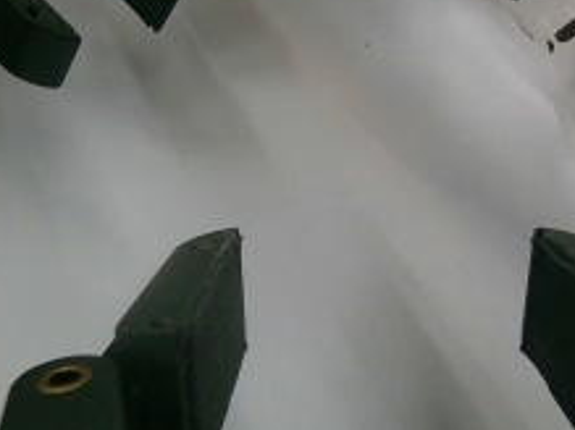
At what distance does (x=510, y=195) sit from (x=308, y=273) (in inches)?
2.60

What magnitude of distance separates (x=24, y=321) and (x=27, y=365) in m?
0.015

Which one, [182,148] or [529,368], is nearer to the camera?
[529,368]

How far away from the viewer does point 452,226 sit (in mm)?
167

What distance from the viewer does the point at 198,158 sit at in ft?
0.682

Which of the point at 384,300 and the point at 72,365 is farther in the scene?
the point at 384,300

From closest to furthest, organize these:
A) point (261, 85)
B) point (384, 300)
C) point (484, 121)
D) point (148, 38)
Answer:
point (384, 300), point (484, 121), point (261, 85), point (148, 38)

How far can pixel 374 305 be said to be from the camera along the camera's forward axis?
157 mm

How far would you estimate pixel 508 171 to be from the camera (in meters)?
0.174

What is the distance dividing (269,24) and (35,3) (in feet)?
0.350

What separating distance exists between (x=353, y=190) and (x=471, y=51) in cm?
7.5

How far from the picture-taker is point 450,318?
0.149 metres

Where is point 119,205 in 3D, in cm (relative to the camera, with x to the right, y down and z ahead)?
(-5.6, -0.3, 20.3)

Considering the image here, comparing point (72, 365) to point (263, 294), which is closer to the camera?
point (72, 365)

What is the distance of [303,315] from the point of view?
0.527 ft

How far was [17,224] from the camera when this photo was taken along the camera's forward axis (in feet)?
0.683

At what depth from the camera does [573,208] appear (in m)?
0.160

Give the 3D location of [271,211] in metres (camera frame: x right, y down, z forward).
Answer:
(-0.005, -0.001, 0.187)

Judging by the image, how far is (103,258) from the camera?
0.191 metres

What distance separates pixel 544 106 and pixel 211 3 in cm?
15.2

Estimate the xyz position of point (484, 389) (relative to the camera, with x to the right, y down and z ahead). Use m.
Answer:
(0.049, 0.044, 0.135)

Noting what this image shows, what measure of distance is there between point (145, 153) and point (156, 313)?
14.9 centimetres

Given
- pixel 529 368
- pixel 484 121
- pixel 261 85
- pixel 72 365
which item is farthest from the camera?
pixel 261 85
